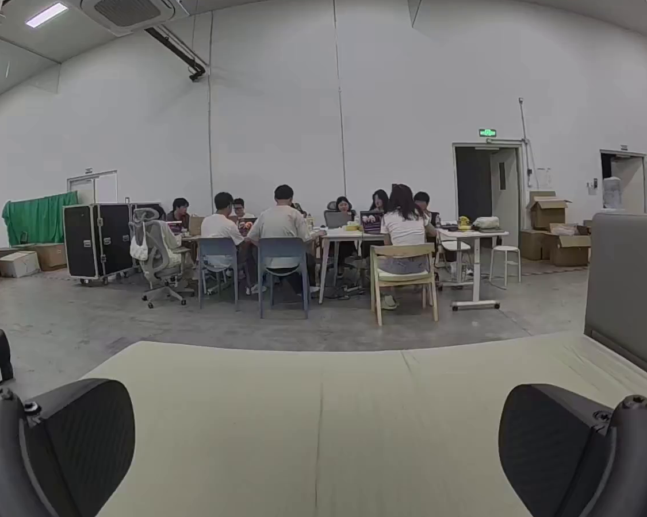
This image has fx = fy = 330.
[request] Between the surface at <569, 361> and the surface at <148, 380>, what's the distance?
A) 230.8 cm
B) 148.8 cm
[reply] B) 148.8 cm
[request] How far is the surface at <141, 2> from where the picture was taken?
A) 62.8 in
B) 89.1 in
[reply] B) 89.1 in
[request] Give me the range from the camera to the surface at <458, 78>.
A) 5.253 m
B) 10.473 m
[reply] A) 5.253 m
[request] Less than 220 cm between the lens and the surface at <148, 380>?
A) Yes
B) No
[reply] A) Yes
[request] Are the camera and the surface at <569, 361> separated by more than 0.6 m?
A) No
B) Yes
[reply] B) Yes
